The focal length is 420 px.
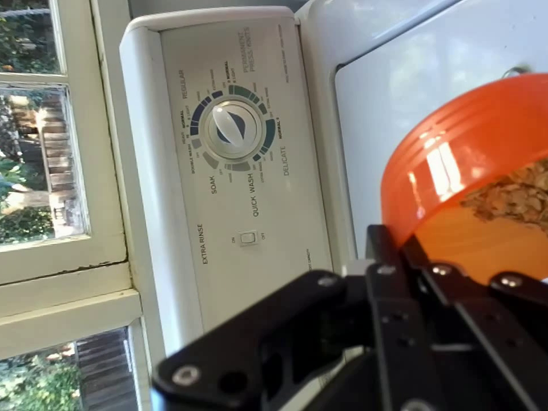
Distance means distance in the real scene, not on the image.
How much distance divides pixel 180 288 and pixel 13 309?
28.8 cm

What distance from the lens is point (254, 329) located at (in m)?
0.099

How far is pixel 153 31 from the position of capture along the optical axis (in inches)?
18.09

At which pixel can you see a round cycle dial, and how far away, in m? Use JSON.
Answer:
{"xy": [233, 130], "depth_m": 0.428}

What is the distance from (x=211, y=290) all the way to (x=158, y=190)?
0.399 ft

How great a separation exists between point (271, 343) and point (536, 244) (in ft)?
0.465

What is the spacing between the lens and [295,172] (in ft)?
1.523

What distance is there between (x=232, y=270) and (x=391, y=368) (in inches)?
15.45

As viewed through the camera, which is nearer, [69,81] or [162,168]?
[162,168]

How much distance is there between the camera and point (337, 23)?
0.433 meters

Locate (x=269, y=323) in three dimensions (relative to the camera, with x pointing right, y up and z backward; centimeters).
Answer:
(-0.1, -2.8, -10.1)

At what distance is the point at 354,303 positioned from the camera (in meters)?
0.119

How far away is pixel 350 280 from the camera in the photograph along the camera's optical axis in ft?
0.419

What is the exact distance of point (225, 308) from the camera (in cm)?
46.0

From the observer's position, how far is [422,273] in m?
0.124

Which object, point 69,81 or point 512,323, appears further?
point 69,81

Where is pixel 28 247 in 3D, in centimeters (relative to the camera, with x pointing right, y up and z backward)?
(-34.1, -5.9, -62.0)

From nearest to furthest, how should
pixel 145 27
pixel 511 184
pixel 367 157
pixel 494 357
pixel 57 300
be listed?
pixel 494 357 → pixel 511 184 → pixel 367 157 → pixel 145 27 → pixel 57 300
